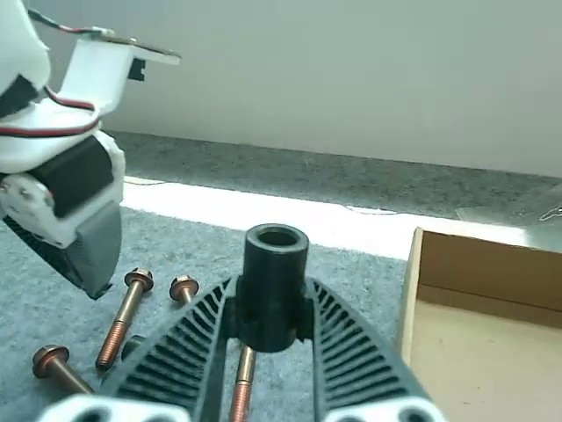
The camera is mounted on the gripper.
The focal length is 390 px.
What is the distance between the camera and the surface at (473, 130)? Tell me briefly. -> Somewhere near 424 millimetres.
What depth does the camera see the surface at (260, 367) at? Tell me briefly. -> Maybe 240 millimetres.
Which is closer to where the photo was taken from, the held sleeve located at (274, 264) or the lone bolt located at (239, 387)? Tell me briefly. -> The held sleeve is the nearer one.
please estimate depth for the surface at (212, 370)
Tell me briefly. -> Maybe 89 millimetres.
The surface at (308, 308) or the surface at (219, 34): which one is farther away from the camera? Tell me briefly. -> The farther one is the surface at (219, 34).
